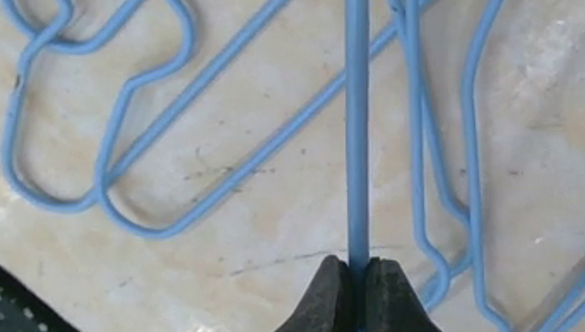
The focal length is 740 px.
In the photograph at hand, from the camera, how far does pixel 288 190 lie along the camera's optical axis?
0.259 meters

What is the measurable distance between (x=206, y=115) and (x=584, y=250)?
0.138 metres

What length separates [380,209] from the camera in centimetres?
25.5

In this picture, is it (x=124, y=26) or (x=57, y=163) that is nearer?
(x=124, y=26)

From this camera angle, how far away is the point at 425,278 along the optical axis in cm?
26.4

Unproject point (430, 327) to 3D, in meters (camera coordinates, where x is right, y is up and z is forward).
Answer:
(0.020, -0.023, 0.103)

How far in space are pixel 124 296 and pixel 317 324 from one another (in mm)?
199

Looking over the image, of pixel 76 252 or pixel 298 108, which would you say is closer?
pixel 298 108

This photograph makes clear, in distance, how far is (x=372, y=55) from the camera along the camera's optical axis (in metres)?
0.233

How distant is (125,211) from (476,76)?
0.133 meters

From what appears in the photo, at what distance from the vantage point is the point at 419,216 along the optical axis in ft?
0.832

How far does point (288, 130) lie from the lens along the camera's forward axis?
250 mm

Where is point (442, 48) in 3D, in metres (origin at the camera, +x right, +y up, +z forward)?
(0.047, 0.037, 0.229)

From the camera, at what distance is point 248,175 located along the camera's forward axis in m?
0.259

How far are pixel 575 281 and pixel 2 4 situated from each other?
213 millimetres

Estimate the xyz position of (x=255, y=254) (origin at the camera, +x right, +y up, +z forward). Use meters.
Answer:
(-0.012, -0.032, 0.272)

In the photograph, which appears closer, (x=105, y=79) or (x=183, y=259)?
(x=105, y=79)

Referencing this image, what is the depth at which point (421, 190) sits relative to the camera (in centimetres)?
25.0

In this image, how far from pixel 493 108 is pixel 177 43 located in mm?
104

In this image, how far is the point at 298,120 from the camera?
9.77 inches

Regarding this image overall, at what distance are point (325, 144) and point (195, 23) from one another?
57mm
